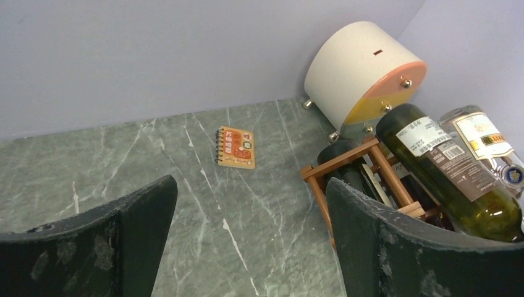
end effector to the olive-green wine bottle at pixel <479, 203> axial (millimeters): 75
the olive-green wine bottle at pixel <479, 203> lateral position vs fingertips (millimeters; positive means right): 272
